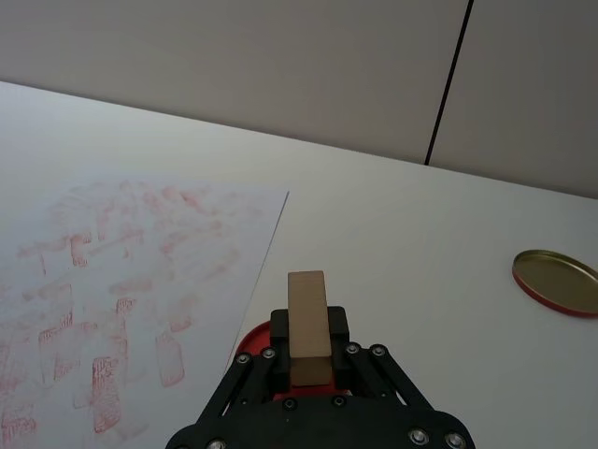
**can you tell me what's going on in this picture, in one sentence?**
a black gripper holds a tan block over a red round object on a white table, with a sheet covered in faint red marks on the left and a round lid on the right.

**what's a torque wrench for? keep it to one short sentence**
it tightens bolts or nuts to a specific torque.

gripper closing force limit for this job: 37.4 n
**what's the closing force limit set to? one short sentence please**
the closing force limit is 37.4 n.

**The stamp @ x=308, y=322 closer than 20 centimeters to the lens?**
Yes.

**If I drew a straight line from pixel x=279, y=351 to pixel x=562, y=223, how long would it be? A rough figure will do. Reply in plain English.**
The Euclidean distance from pixel x=279, y=351 to pixel x=562, y=223 measures 33 centimeters.

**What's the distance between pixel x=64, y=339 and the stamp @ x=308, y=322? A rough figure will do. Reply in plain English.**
The distance separating pixel x=64, y=339 and the stamp @ x=308, y=322 is roughly 16 centimeters.

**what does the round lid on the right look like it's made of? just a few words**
shiny metal, probably tin

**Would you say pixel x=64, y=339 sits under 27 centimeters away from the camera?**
Yes.

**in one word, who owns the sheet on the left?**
unknown

